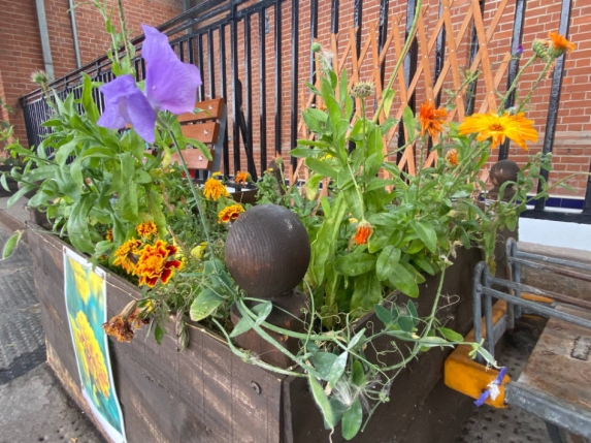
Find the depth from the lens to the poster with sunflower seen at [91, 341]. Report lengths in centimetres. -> 77.9 centimeters, roughly.
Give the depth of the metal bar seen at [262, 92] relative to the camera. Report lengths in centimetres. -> Roughly 179.6 centimeters from the viewpoint.
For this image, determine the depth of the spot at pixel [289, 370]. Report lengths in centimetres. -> 42.0 centimeters.
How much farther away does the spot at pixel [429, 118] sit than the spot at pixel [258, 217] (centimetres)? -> My estimate is 12.6 centimeters.
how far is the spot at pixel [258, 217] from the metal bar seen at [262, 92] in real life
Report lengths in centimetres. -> My estimate is 145.7 centimeters.
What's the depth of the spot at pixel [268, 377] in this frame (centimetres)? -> I'd say 43.2 centimeters.
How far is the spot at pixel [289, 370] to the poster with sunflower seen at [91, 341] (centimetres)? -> About 50.3 centimeters, straight-line.
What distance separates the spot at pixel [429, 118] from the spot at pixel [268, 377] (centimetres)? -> That's roughly 35.8 centimeters.
